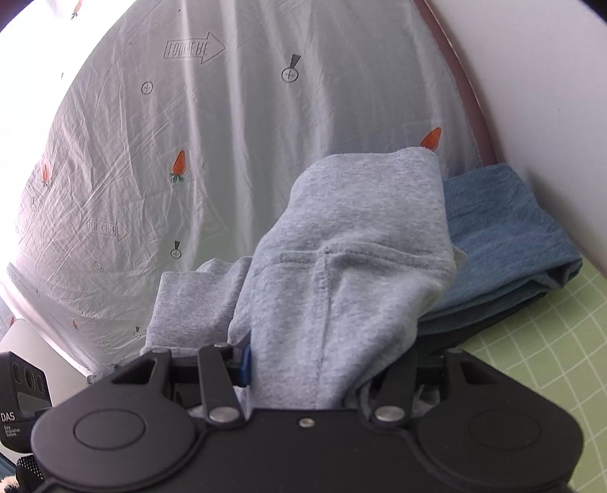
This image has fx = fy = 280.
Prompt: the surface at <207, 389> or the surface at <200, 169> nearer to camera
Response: the surface at <207, 389>

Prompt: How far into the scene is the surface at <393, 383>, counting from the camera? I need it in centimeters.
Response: 6.9 cm

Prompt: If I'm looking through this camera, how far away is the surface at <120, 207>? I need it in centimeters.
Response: 56.3 cm

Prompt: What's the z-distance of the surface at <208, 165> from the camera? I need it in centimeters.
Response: 51.0 cm

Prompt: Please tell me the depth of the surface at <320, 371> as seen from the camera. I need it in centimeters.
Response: 8.4 cm

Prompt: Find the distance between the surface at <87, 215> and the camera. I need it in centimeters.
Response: 57.4 cm

